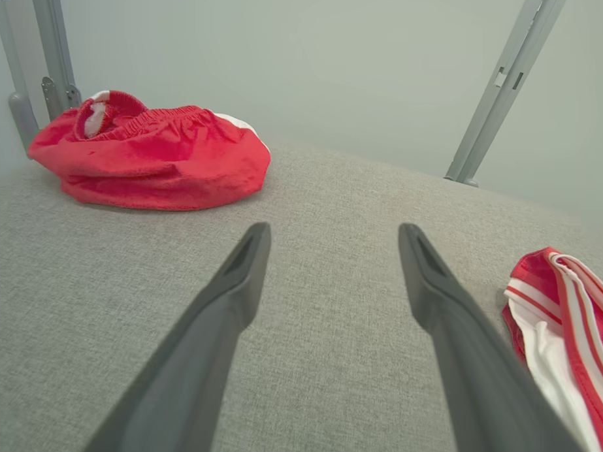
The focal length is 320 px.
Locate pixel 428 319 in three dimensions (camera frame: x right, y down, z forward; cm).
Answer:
(3.2, 2.4, 7.9)

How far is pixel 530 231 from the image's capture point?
355 millimetres

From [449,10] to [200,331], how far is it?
2.455 feet

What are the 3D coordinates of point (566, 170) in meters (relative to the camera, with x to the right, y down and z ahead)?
(0.635, -0.132, 0.708)

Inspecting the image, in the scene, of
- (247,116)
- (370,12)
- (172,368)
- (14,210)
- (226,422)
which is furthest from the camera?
(247,116)

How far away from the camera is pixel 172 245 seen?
0.258 meters

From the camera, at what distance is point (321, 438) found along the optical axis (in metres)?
0.173

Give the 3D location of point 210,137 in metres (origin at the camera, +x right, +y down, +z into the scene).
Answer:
(-0.095, -0.094, 0.342)

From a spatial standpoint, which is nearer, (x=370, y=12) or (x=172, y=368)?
(x=172, y=368)

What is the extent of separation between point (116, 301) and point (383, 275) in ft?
0.636

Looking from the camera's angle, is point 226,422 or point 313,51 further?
point 313,51

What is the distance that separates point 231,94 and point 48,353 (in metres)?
0.696

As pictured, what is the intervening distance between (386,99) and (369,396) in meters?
0.661

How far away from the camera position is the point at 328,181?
36.9 cm

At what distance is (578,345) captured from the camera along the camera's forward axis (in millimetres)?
186

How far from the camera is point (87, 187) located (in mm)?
273

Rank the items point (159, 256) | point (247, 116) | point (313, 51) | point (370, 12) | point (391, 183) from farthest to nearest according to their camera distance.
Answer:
point (247, 116) > point (313, 51) > point (370, 12) > point (391, 183) > point (159, 256)

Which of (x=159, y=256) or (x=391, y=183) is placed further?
(x=391, y=183)

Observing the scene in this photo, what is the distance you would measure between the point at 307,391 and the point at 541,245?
30.7 centimetres

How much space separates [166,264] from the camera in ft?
0.799

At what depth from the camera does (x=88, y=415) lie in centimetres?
17.0

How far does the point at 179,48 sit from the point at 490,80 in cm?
69.4

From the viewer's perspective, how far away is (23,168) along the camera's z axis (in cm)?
32.1
